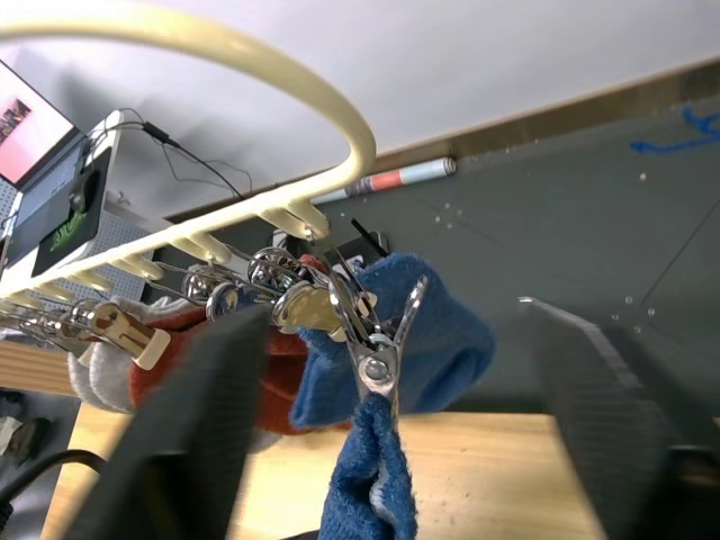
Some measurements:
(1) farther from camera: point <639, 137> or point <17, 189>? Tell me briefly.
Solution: Point <17, 189>, I'd say.
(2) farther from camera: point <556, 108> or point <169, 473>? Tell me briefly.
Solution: Point <556, 108>, I'd say.
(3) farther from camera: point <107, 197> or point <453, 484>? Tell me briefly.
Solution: Point <107, 197>, I'd say.
